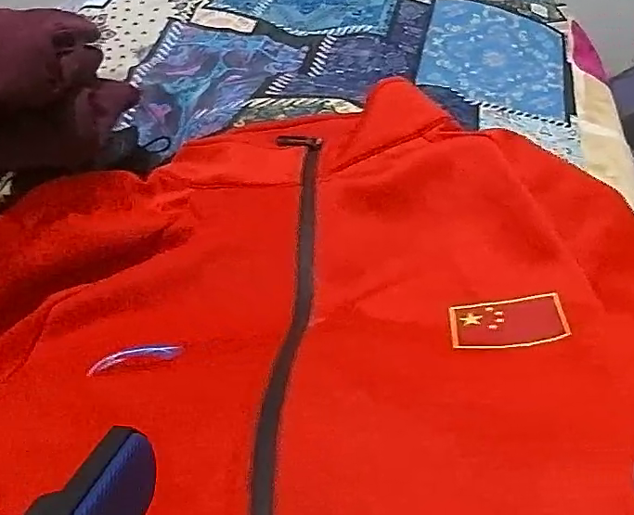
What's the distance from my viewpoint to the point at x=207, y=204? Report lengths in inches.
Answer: Around 15.5in
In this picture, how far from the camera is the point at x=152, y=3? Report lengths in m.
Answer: Around 0.687m
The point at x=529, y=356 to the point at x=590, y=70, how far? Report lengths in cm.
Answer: Around 63.9cm
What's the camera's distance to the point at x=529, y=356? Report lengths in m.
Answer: Around 0.245m
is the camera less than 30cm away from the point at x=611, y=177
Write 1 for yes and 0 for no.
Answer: 0
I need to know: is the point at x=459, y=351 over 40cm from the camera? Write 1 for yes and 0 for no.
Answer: 0
